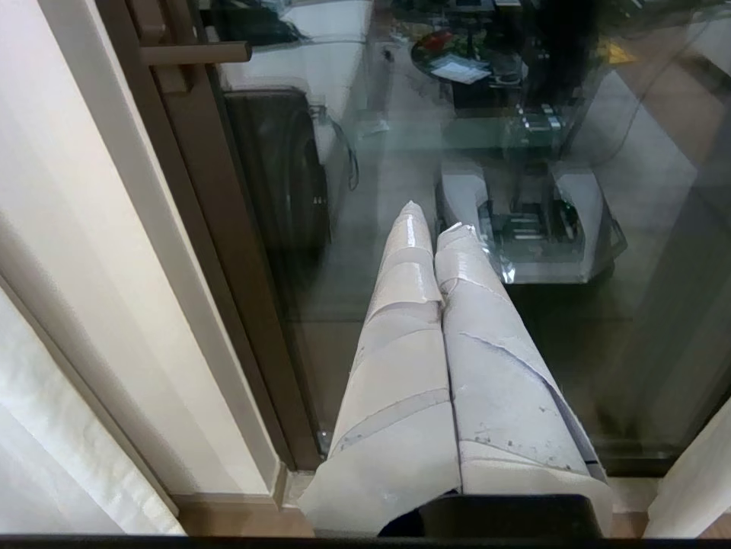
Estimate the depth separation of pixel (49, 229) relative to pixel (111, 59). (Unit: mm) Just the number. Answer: 86
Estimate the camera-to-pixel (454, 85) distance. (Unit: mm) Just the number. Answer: 599
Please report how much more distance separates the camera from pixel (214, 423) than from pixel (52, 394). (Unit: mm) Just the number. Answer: 274
